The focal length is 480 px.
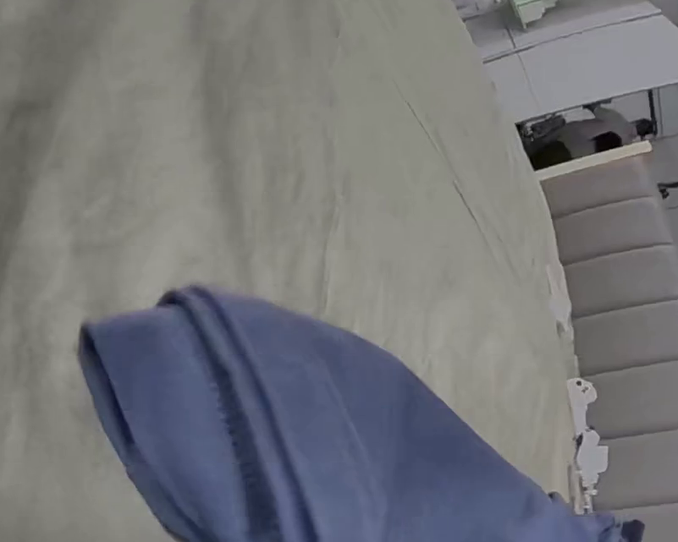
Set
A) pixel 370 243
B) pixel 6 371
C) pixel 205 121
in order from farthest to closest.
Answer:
pixel 370 243 → pixel 205 121 → pixel 6 371

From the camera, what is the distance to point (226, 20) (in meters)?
0.219

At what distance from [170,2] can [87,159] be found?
102mm

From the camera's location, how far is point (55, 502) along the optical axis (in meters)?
0.090

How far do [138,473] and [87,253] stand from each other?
0.061 metres

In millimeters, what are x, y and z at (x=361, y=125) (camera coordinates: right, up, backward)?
(15, 95, -307)

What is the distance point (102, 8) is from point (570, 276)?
1297 millimetres

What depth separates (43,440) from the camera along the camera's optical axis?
3.55 inches

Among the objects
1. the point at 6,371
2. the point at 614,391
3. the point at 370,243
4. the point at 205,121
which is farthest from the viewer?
the point at 614,391

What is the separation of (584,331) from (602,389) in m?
0.161

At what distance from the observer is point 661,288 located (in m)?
1.074

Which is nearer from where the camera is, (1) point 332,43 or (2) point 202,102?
(2) point 202,102

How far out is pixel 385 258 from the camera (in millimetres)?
272

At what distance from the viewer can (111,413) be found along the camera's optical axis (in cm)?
10.5

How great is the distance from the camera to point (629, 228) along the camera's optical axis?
119.2 centimetres

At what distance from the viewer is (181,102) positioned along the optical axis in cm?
17.8

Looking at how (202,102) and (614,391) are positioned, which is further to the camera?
(614,391)

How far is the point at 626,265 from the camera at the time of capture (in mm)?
1151

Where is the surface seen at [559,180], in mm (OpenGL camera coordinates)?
(673, 297, -1384)

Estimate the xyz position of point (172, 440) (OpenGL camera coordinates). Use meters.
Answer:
(-0.040, -0.039, -0.104)

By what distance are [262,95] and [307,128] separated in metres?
0.033

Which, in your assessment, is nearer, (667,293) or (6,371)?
(6,371)

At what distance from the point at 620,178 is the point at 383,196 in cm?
128.7
